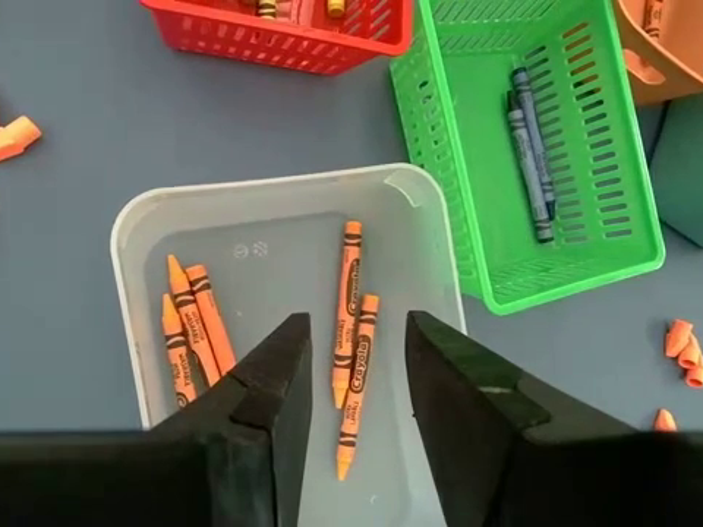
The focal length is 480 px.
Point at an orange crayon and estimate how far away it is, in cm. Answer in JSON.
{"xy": [349, 290], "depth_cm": 23.7}
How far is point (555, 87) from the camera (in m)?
0.267
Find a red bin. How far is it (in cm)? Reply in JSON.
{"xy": [309, 43], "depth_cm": 19.7}
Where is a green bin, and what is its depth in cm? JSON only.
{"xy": [482, 37], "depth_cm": 25.6}
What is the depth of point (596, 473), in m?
0.045
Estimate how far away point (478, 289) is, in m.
0.208
